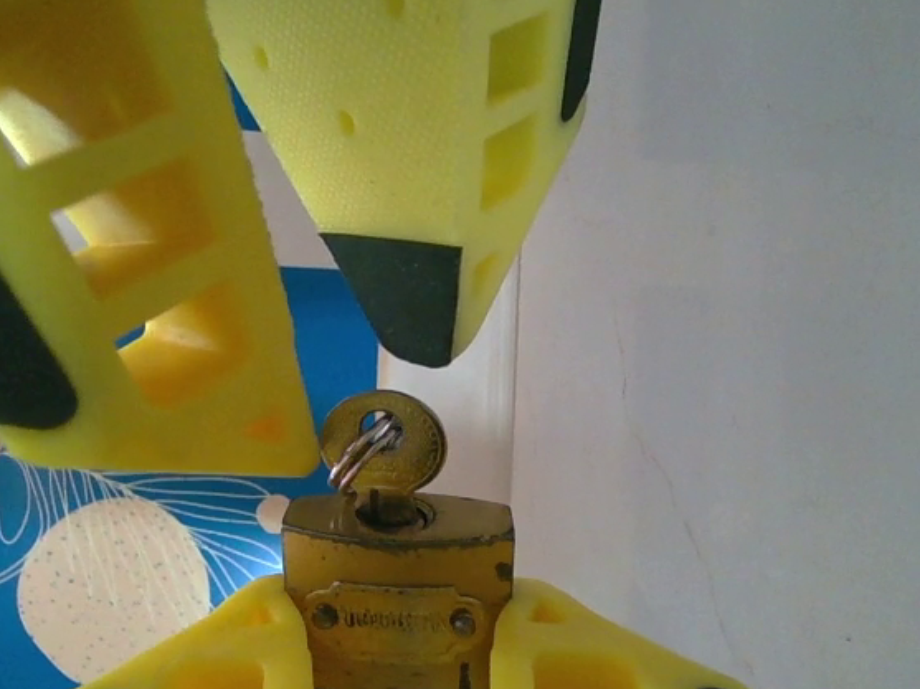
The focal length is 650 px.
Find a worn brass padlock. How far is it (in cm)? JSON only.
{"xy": [398, 574], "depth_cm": 7.7}
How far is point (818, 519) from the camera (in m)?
0.215
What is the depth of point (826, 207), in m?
0.217
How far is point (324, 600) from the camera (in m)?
0.079
